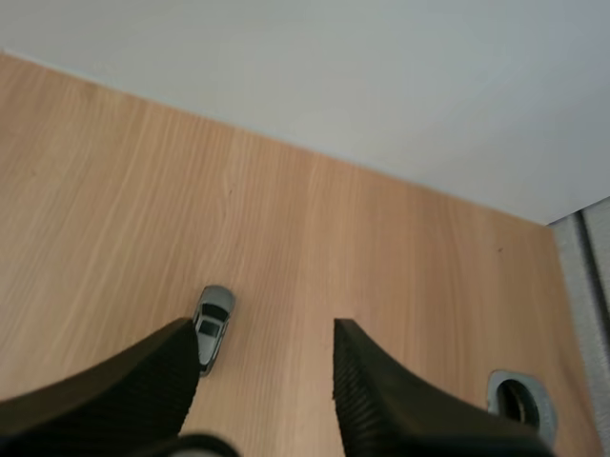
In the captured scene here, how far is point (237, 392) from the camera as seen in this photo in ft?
0.887

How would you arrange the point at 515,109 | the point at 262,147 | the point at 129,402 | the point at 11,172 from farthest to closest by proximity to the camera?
the point at 262,147, the point at 515,109, the point at 11,172, the point at 129,402

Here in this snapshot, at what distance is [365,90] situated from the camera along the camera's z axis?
1.002 ft

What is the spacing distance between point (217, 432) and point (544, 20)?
0.355 m

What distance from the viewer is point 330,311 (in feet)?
1.046

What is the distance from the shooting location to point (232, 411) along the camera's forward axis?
0.264 meters

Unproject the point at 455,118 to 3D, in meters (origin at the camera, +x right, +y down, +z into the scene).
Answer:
(0.130, -0.100, 0.323)

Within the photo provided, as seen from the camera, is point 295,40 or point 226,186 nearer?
point 295,40

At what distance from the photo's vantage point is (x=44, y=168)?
282 mm

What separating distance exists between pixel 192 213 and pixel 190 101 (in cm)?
10.6

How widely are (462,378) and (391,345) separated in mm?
79

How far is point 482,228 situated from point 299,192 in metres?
0.220

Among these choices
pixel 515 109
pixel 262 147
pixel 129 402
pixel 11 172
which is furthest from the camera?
pixel 262 147

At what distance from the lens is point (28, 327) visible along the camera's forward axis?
0.795 feet

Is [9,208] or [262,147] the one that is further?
[262,147]

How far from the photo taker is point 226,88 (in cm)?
31.5

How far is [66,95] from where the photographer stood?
12.20 inches

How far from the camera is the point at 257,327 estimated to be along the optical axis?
293 mm

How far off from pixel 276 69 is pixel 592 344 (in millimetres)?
428

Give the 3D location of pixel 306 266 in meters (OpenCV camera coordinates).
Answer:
(-0.001, 0.030, 0.327)

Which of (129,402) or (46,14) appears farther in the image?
(46,14)

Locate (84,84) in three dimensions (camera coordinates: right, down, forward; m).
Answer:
(-0.195, -0.130, 0.320)

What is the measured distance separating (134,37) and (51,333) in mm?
224
